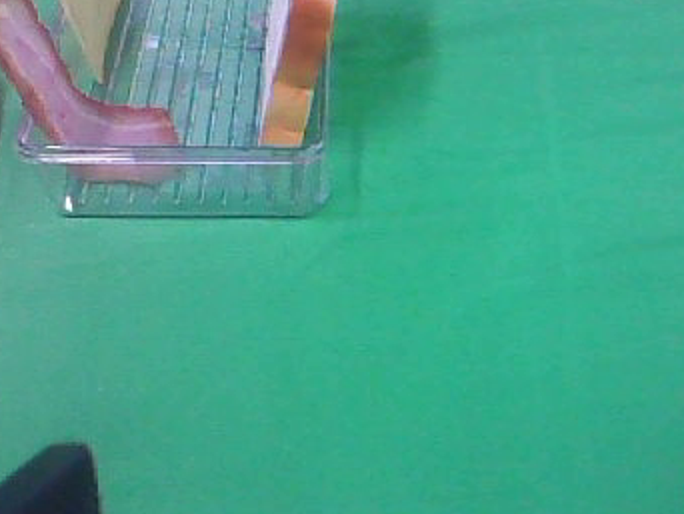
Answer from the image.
> Which one is more distant from the lens: the point at (207, 59) or the point at (417, 367)?
The point at (207, 59)
> What's the depth of the point at (215, 193) in this frame? No need to be exact.
46 centimeters
> Report the depth value at the point at (61, 227). No need to be exact.
46 centimeters
> Let me know the depth of the point at (549, 235). No need to be exact.
45 centimeters
